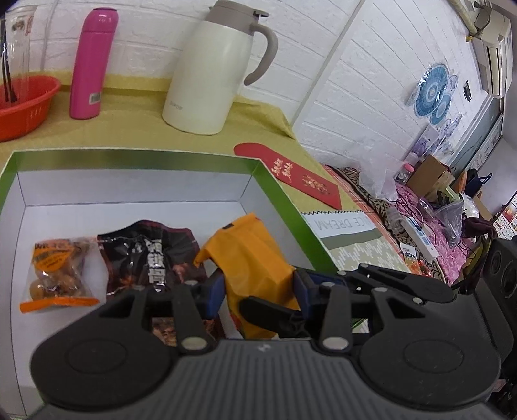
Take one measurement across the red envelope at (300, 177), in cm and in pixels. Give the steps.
Real size ≈ 22.8 cm
Endpoints: (238, 144), (340, 199)
Size in the image = √((340 - 238)² + (199 - 144)²) = 116 px
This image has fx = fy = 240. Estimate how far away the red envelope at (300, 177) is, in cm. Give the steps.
Depth = focal length × real size / size in the image = 240 × 22.8 / 116 = 47.2 cm
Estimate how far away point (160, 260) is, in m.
0.177
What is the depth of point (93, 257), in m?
0.170
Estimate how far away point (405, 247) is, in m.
0.628
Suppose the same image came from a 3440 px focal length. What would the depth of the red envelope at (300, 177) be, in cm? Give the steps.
Depth = focal length × real size / size in the image = 3440 × 22.8 / 116 = 676.1 cm
